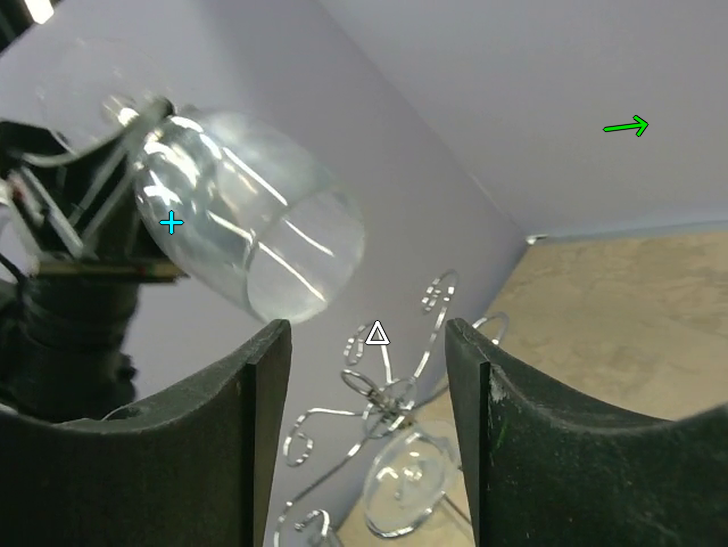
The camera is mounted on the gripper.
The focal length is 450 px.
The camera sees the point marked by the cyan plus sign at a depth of one hundred eighty-nine millimetres.
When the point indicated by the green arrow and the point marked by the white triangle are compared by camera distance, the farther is the point marked by the white triangle.
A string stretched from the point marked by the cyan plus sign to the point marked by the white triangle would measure seven hundred twenty-one millimetres.
